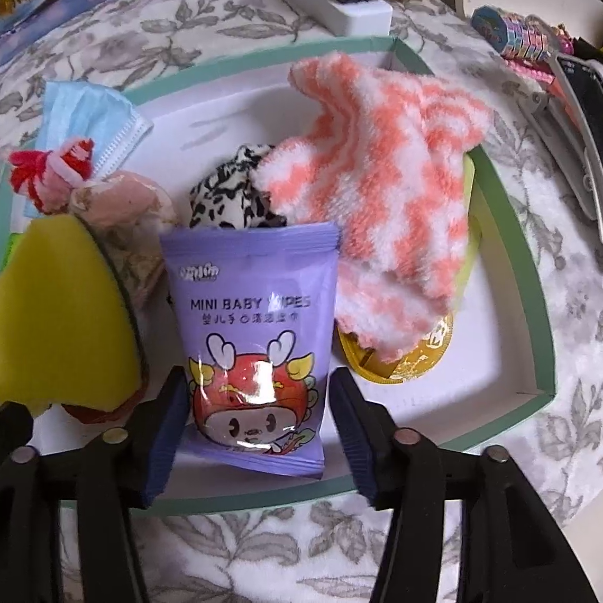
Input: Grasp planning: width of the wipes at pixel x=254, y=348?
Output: My estimate is 5.4 centimeters.
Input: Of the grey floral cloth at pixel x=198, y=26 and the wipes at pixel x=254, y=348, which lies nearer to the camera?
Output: The wipes, it seems.
